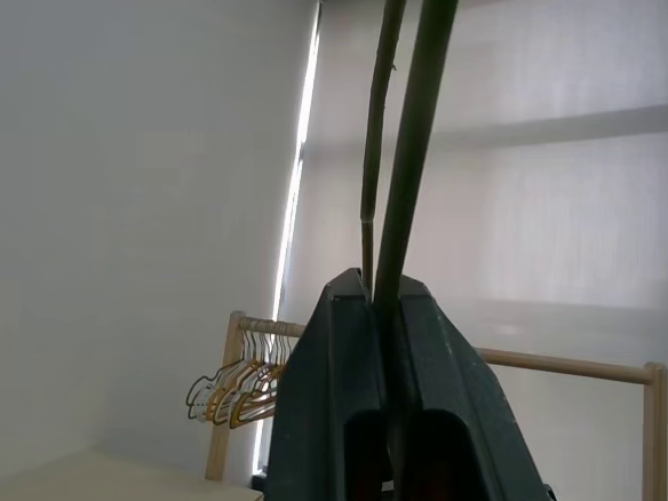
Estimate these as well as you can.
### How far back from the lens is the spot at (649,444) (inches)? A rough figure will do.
Maybe 27 in.

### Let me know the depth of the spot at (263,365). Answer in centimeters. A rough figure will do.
Close to 93 cm.

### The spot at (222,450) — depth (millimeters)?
851 mm or so.

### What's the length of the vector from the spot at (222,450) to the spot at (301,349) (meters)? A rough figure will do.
Looks like 0.89 m.

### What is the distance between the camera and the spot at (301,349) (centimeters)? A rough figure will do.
About 7 cm from the camera.

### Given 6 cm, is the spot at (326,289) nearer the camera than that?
Nope.

